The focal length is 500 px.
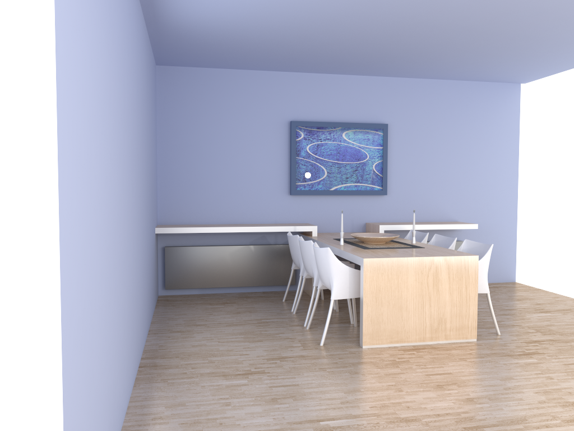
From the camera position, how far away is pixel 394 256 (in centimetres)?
403

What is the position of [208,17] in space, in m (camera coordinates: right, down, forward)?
(-0.66, -1.66, 4.17)

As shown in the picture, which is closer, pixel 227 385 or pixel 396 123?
pixel 227 385

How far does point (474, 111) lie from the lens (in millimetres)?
6594

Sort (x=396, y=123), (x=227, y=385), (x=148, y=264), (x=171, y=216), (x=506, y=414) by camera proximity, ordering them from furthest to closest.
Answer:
(x=396, y=123) → (x=171, y=216) → (x=148, y=264) → (x=227, y=385) → (x=506, y=414)

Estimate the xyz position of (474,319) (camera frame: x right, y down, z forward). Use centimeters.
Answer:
(156, 86, 414)

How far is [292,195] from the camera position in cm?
610

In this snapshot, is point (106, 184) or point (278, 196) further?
point (278, 196)

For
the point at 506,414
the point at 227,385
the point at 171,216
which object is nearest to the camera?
the point at 506,414

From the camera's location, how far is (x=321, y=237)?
18.5 ft

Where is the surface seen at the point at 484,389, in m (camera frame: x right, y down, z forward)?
(1.25, 1.10, 3.15)

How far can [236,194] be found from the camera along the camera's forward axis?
6033 mm

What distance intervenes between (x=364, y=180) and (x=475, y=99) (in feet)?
6.27

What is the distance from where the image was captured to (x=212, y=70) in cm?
590

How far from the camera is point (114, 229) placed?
2401mm

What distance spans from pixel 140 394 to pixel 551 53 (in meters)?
5.12

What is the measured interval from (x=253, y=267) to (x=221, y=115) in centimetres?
187

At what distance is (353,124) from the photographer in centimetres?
620

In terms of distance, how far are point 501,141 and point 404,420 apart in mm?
5039

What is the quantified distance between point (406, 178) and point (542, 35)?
7.65 feet

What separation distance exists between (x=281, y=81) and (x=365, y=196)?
1780 millimetres

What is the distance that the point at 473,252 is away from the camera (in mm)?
4645

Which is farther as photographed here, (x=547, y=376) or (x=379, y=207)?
(x=379, y=207)
